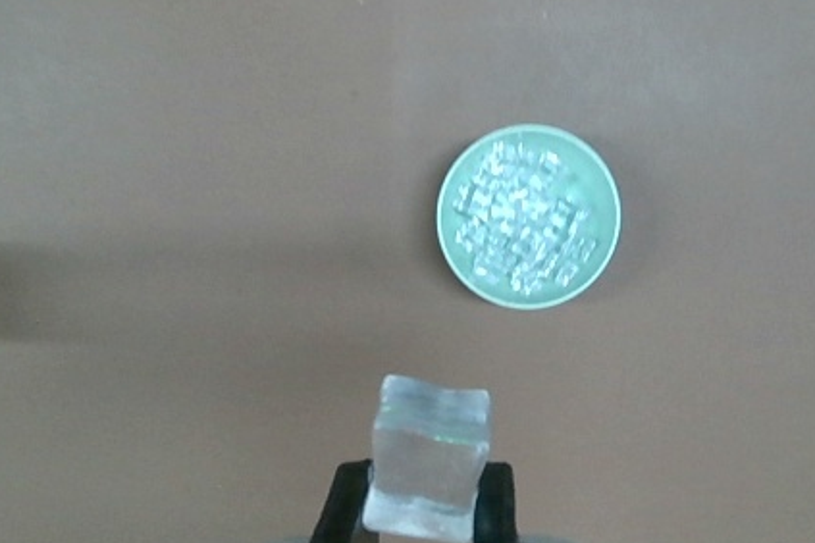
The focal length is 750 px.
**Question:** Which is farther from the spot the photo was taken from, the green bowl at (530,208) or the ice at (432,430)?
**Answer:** The green bowl.

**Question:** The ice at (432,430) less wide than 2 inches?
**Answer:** Yes.

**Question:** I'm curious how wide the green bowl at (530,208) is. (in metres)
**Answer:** About 0.136 metres.

